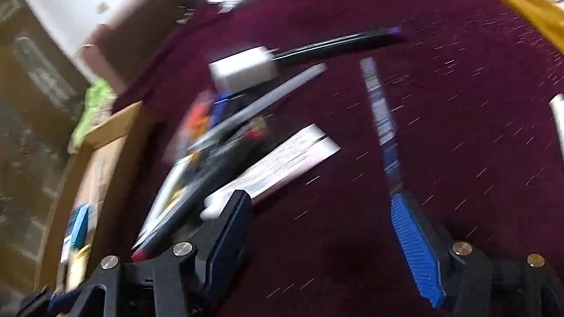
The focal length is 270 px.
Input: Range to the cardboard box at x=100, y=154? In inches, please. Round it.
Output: 14 in
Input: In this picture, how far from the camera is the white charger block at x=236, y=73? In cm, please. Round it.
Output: 26 cm
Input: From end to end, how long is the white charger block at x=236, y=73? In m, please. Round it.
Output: 0.07 m
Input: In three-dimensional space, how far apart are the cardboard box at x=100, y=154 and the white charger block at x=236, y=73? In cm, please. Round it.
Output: 33 cm
